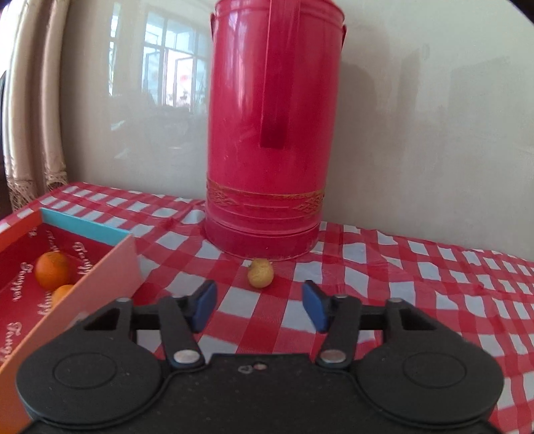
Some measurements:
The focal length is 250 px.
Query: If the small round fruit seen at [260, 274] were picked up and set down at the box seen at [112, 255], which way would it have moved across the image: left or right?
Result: left
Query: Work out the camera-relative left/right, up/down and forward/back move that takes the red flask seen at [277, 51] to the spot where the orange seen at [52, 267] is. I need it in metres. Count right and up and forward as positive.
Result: (-0.210, -0.170, 0.020)
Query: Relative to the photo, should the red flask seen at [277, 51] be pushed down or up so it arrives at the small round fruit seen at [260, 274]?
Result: down
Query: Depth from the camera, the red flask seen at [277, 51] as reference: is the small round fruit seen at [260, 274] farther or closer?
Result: farther
